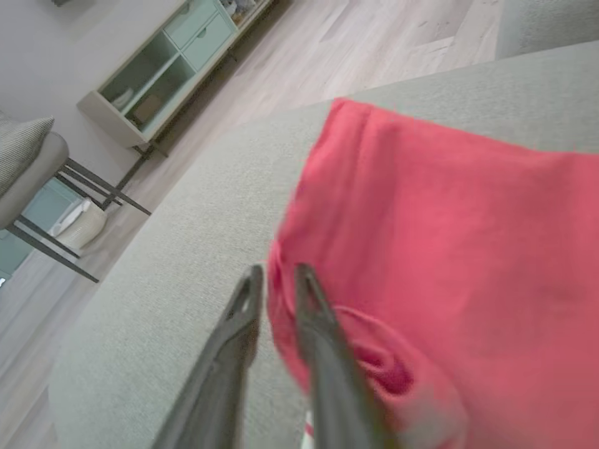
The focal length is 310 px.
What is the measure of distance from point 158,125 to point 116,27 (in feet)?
2.19

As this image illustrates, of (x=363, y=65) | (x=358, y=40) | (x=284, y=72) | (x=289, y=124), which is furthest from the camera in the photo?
(x=284, y=72)

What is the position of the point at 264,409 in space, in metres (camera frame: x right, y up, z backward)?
(-0.019, -0.102, -0.161)

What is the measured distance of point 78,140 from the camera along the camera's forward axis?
1.82 metres

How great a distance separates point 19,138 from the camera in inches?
42.82

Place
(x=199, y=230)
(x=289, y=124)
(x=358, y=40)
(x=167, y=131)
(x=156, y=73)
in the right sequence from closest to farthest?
(x=199, y=230), (x=289, y=124), (x=358, y=40), (x=156, y=73), (x=167, y=131)

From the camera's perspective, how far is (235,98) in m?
1.79

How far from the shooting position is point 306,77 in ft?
4.62

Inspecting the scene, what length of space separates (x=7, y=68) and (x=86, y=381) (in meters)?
2.12

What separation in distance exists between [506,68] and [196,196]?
1.091 feet

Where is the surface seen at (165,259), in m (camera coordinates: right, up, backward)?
(-0.150, -0.039, -0.330)

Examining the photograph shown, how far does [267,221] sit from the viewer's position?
26.3 cm

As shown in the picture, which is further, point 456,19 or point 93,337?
point 456,19

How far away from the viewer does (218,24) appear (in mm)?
1950

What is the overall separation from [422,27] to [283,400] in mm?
1312

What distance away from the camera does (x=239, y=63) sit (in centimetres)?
218.0

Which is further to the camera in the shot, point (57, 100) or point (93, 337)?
point (57, 100)

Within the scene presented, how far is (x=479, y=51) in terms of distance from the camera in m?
0.88

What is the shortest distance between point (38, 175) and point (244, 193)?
4.154 feet

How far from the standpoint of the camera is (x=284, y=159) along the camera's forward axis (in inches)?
12.66

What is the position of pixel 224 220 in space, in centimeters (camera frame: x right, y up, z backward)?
(-7.6, 0.4, -30.6)

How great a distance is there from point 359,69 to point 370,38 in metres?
0.21

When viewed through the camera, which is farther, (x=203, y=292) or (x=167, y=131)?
(x=167, y=131)
